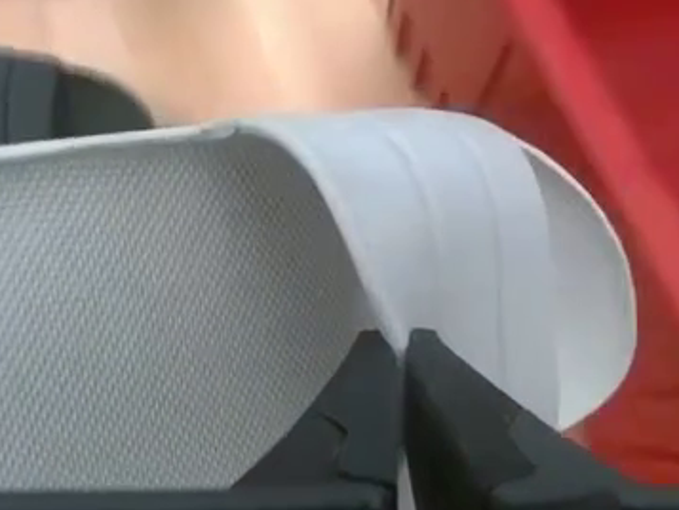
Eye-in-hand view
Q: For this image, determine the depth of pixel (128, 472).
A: approx. 13.9 cm
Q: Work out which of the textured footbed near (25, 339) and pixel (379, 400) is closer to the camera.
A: pixel (379, 400)
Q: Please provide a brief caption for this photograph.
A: Gripper grasping a white slide sandal
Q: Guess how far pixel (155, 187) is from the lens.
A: approx. 13.9 cm
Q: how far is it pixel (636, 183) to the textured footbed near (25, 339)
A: approx. 21.0 cm
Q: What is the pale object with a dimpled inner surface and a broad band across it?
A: A white slide sandal
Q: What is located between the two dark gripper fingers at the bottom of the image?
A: The edge of the white strap
